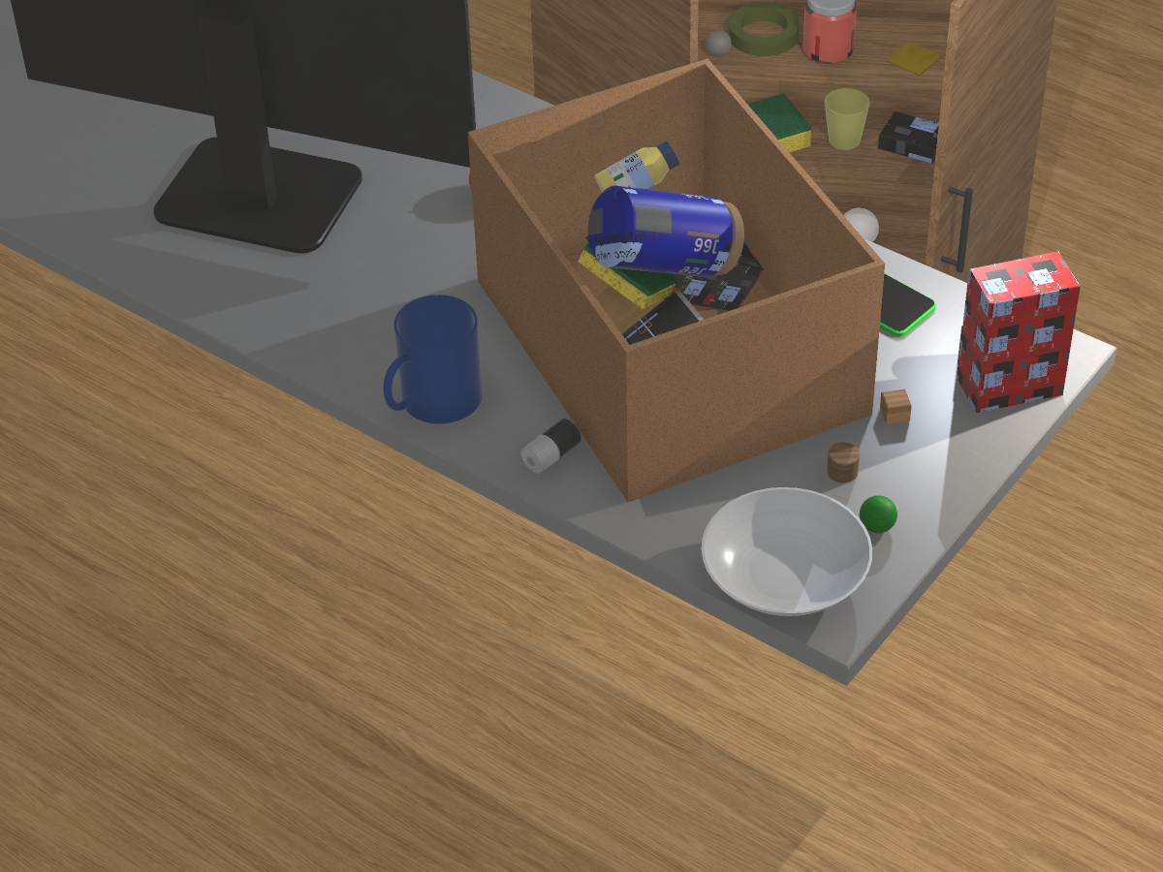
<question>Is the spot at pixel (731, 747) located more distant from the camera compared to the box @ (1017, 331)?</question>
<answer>yep</answer>
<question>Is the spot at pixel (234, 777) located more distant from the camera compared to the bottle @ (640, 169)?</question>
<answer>yep</answer>
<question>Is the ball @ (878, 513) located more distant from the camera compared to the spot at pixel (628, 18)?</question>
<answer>nope</answer>
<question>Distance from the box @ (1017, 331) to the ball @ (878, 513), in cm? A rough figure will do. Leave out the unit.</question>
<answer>26</answer>
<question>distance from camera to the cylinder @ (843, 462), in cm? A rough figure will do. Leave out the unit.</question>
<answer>265</answer>
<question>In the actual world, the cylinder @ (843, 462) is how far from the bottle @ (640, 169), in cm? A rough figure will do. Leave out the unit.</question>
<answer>40</answer>
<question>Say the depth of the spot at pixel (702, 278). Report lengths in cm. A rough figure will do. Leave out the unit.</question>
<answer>279</answer>
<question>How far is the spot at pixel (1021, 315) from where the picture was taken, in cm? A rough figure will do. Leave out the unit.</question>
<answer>265</answer>
